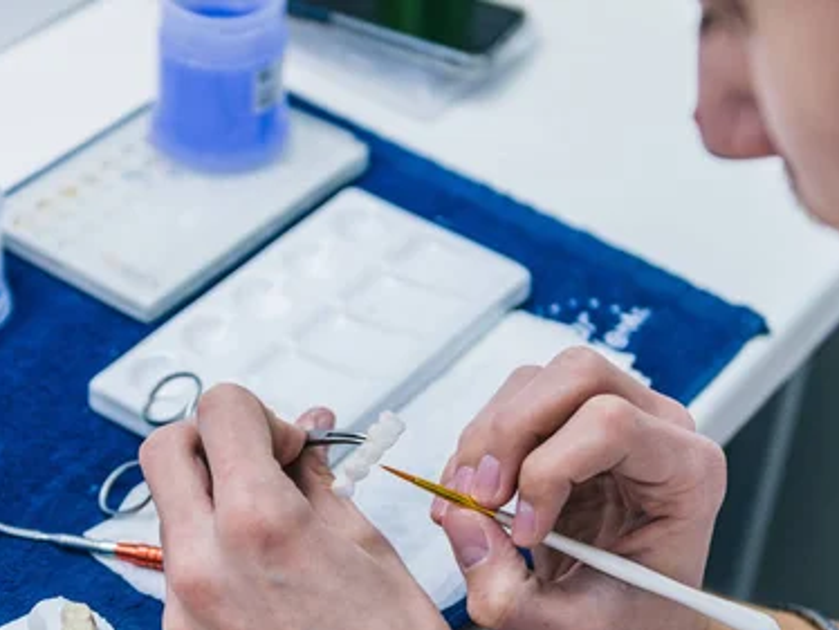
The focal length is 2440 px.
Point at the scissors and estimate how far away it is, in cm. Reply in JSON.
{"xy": [180, 415], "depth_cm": 87.6}
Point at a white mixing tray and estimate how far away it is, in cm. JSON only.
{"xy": [328, 319], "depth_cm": 91.9}
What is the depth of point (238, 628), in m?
0.757
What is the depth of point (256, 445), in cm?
77.3
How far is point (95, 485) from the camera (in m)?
0.860
